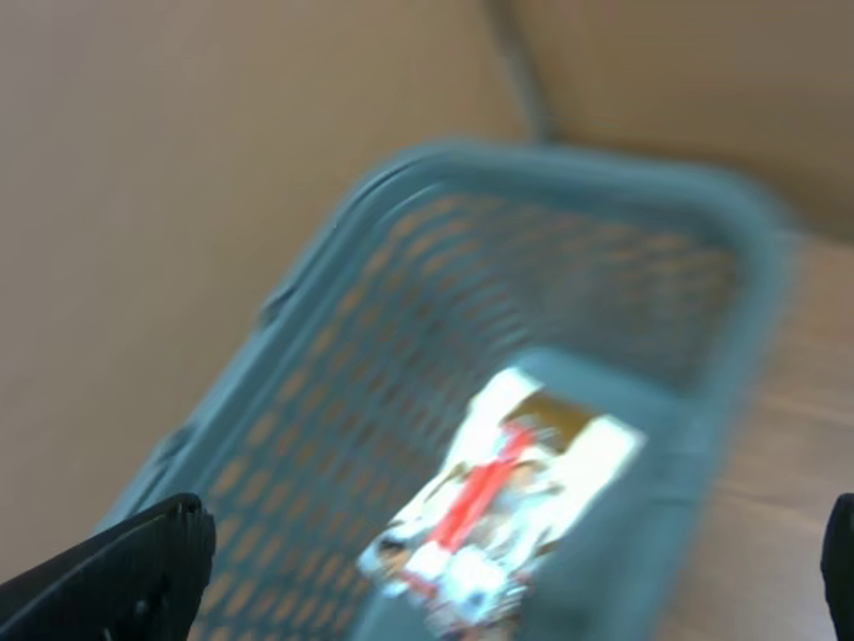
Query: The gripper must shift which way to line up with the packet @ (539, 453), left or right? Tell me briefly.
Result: Right, no doubt.
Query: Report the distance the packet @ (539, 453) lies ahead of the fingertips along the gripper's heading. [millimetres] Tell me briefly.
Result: 342 millimeters along the approach axis.
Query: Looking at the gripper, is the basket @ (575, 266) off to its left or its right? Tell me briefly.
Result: Right, that's it.
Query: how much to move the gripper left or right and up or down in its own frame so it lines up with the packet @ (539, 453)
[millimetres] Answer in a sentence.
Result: Move 27 millimeters right and 259 millimeters down.
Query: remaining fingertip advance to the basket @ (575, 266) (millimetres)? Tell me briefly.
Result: 337 millimeters forward.
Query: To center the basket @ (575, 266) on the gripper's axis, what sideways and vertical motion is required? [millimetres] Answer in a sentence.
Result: Go 50 millimeters right and 80 millimeters down.
